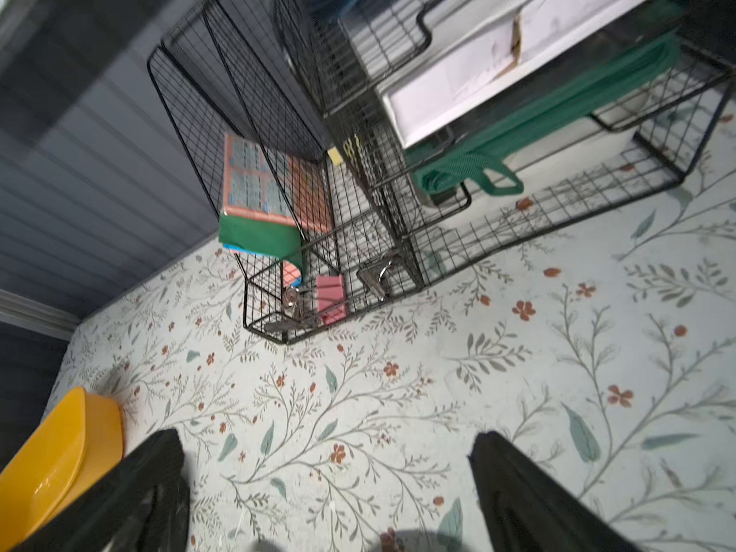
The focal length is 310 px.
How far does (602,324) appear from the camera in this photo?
264 millimetres

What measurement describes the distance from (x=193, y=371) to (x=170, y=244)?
289 millimetres

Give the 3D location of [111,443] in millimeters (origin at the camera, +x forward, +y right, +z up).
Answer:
(413, -377, -230)

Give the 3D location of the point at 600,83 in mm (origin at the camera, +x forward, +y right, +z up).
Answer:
(226, 153, 120)

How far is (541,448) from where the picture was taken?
0.246m

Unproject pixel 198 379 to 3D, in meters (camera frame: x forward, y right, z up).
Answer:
(0.429, -0.252, -0.141)

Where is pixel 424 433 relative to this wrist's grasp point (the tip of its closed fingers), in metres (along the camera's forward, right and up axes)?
(0.185, 0.059, -0.079)

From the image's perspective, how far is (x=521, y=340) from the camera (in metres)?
0.282

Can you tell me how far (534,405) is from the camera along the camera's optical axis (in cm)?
25.9

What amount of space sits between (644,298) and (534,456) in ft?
0.451

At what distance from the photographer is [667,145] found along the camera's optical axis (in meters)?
0.297

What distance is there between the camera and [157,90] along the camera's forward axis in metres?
0.374

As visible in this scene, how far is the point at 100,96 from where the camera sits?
0.375 metres

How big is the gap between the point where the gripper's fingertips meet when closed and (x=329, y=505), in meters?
0.242

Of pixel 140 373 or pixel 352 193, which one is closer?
pixel 352 193

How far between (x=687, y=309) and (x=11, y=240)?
3.082 ft

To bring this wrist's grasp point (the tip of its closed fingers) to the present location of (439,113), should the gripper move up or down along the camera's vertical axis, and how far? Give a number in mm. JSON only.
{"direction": "up", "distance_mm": 149}

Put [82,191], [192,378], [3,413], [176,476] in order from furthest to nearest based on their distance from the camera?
[3,413] → [82,191] → [192,378] → [176,476]

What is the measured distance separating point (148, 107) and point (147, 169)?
102 mm

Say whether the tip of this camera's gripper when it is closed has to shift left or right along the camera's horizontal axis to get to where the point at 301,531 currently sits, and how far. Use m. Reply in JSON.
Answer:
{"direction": "left", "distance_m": 0.051}

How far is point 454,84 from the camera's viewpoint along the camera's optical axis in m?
0.200

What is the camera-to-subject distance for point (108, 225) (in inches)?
20.79

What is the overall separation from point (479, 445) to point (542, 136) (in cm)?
21.9

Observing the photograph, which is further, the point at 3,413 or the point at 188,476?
the point at 3,413

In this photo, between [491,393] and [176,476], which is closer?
[176,476]

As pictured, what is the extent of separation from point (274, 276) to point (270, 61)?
27.1cm

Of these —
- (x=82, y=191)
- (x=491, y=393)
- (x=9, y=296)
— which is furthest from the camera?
(x=9, y=296)
